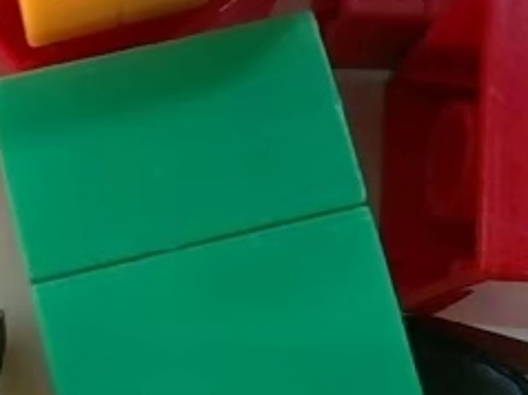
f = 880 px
At its longest, the green block @ (x=167, y=147) measures roughly 3.3 centimeters.
